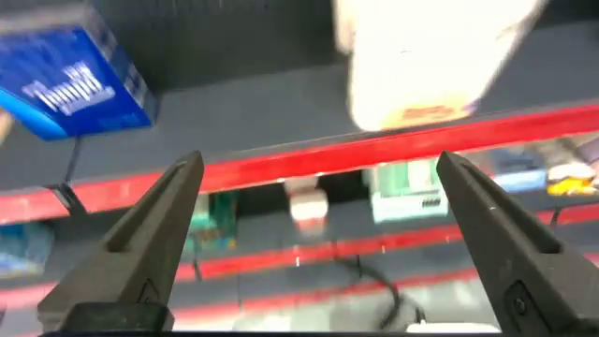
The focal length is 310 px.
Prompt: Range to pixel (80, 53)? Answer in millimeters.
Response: 323 millimeters

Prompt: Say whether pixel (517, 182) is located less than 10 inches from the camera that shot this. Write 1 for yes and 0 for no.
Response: 0

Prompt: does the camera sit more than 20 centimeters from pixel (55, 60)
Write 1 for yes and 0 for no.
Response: 1

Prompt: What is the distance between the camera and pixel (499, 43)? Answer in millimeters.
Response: 268 millimeters

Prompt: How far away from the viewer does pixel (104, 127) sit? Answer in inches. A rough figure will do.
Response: 16 inches

